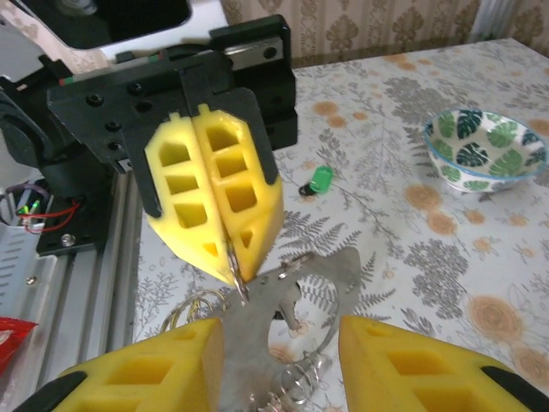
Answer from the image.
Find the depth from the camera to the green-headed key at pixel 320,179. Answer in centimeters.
Approx. 40.2 cm

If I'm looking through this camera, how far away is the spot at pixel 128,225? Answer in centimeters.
Approx. 38.4 cm

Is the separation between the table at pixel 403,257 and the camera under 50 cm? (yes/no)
Yes

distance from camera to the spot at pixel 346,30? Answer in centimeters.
Approx. 66.7 cm

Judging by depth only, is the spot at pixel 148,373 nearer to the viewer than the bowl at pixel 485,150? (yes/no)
Yes

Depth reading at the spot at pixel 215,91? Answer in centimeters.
Approx. 12.9 cm

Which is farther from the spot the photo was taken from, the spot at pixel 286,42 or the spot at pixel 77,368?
The spot at pixel 286,42

